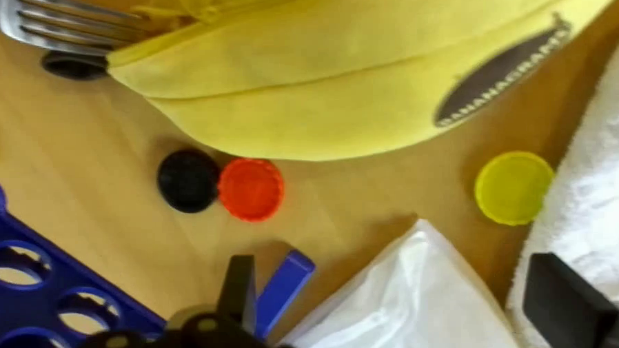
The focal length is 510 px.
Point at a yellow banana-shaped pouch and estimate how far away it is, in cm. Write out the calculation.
Pixel: (321, 59)
Opposite edges: (108, 58), (544, 58)
Span in pixels = 544 - 108 = 436 px
Actual span ≈ 16.7 cm
Distance from the camera = focal length * actual span / span in pixels = 510 * 16.7 / 436 = 19.5 cm
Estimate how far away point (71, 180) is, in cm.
27.1
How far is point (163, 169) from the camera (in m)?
0.25
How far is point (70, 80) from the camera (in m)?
0.25
